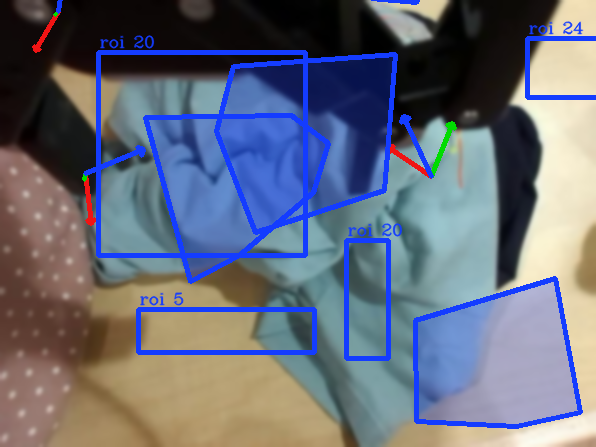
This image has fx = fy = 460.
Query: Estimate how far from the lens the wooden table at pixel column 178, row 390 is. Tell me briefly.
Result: The camera is 0.37 meters from the wooden table at pixel column 178, row 390.
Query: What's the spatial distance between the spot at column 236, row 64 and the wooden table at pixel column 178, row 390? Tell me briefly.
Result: Estimated: 0.33 meters.
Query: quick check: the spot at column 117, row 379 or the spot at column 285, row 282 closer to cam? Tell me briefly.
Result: The nearer one is the spot at column 285, row 282.
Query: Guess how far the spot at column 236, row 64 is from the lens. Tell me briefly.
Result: Depth: 0.09 meters.
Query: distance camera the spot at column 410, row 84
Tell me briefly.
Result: Maybe 0.11 meters.
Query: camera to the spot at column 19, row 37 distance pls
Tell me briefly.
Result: 0.08 meters or so.
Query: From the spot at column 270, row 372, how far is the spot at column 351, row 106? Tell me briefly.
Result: Straight line: 0.31 meters.
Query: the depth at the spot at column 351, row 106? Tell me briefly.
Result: Maybe 0.10 meters.
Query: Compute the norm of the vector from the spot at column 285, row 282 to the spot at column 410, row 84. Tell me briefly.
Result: Roughly 0.22 meters in a straight line.
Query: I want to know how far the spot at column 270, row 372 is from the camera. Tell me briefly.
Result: 0.37 meters.
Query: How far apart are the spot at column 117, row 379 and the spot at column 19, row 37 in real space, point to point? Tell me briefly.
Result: It comes to 0.34 meters.
